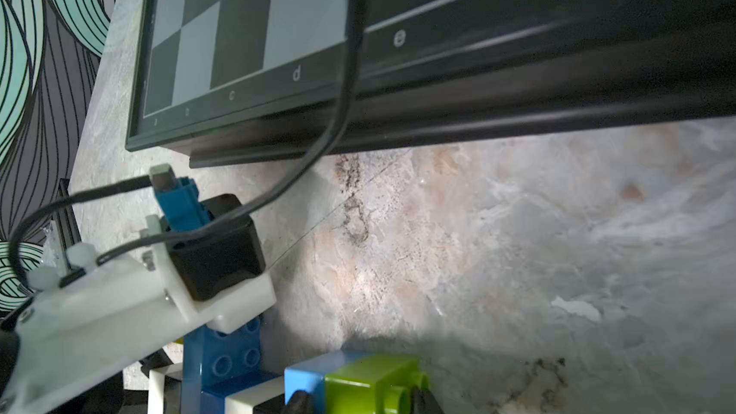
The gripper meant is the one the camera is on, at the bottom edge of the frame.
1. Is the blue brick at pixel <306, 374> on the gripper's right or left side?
Left
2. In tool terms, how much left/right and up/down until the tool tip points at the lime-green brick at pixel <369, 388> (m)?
0.003 m right and 0.016 m up
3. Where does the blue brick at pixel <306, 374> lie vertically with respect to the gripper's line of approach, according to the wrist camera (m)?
0.009 m up
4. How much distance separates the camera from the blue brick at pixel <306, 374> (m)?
Approx. 0.094 m
